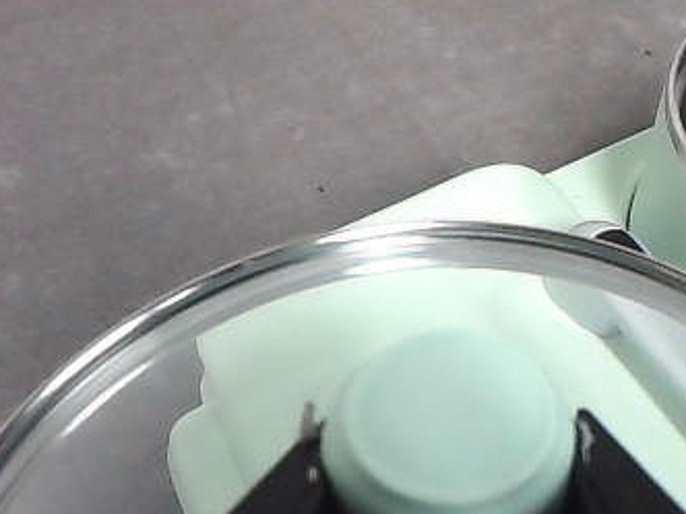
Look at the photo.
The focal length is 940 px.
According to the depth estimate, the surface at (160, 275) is 48 cm from the camera.
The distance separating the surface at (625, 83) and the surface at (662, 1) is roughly 8 cm.
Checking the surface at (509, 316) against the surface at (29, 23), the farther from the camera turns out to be the surface at (29, 23).
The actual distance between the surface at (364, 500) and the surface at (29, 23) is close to 55 cm.
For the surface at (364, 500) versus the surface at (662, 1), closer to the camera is the surface at (364, 500).
